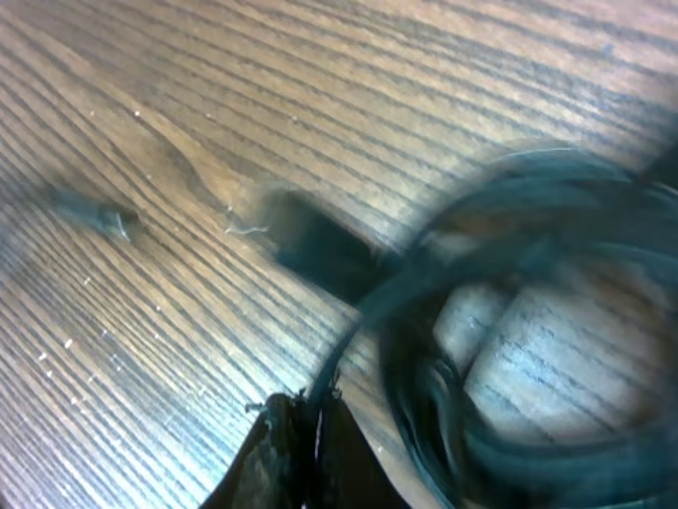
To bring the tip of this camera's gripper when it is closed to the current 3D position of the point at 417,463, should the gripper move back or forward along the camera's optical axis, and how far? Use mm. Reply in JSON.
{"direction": "forward", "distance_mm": 41}

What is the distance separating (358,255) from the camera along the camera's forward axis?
149mm

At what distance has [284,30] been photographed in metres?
0.167

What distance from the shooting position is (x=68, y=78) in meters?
0.178

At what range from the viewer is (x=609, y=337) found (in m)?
0.135

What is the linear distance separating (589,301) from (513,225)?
0.031 meters

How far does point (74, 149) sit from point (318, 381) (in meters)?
0.128

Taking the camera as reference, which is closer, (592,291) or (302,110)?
(592,291)

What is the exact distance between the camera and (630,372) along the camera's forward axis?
133 millimetres

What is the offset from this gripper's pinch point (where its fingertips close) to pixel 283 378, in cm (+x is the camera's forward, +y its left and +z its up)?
(5.1, 1.3, -0.5)

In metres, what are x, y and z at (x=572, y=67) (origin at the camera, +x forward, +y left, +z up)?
(0.150, -0.075, 0.060)

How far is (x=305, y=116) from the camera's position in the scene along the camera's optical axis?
16.0cm

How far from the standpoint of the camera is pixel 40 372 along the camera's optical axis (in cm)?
15.8

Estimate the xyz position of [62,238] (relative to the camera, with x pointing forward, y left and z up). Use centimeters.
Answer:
(16.6, 10.3, 0.6)

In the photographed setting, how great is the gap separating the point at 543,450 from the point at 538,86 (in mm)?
112

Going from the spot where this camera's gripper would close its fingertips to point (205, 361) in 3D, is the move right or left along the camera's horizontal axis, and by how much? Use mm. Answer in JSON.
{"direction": "left", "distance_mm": 40}

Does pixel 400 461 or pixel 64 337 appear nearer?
pixel 400 461

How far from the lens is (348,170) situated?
155mm

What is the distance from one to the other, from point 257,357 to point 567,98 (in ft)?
0.425

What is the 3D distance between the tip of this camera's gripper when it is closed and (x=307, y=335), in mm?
53

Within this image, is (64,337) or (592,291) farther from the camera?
(64,337)

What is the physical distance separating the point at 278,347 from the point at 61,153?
11.5cm

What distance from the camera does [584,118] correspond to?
14.7cm

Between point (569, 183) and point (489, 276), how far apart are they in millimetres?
38

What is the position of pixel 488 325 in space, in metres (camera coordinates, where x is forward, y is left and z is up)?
(0.140, -0.045, -0.021)
